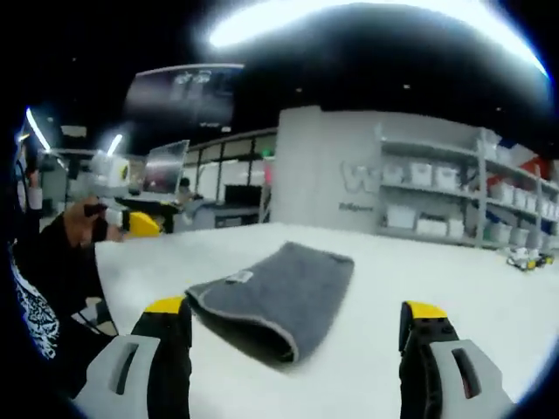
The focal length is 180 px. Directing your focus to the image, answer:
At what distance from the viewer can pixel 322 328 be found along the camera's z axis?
0.18m

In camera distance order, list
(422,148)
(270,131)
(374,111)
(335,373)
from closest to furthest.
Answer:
1. (335,373)
2. (422,148)
3. (374,111)
4. (270,131)

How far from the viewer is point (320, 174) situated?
2.90m

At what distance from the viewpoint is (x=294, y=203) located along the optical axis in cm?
300.6

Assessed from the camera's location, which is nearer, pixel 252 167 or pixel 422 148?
pixel 422 148

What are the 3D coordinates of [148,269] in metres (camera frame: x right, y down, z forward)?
(-0.301, 0.107, 0.290)

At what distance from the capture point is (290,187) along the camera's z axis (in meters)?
3.00

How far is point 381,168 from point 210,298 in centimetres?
223.9

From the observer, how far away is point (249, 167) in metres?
4.12

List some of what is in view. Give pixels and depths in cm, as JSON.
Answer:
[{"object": "towel", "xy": [279, 296], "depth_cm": 24.6}]

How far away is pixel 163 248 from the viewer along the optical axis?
43.6 centimetres

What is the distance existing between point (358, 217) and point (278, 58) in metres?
2.52

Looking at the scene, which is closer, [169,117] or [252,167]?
[169,117]

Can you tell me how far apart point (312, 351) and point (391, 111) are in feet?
10.50

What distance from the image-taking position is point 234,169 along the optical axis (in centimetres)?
430.3

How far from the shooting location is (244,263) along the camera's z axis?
0.44m

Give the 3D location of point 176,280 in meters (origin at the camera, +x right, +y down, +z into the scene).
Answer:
(-0.213, 0.116, 0.281)

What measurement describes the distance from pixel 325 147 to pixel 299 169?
56.5 centimetres
